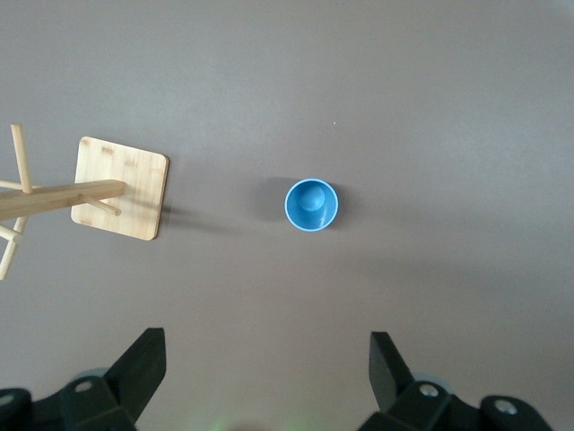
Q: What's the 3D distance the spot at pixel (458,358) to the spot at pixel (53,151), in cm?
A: 85.2 centimeters
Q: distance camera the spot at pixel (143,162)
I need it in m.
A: 0.615 meters
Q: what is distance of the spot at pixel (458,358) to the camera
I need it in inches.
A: 26.0 inches
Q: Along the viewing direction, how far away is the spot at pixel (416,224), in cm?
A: 62.1 centimeters
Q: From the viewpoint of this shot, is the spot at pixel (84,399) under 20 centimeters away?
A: yes
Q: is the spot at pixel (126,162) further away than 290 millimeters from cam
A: yes
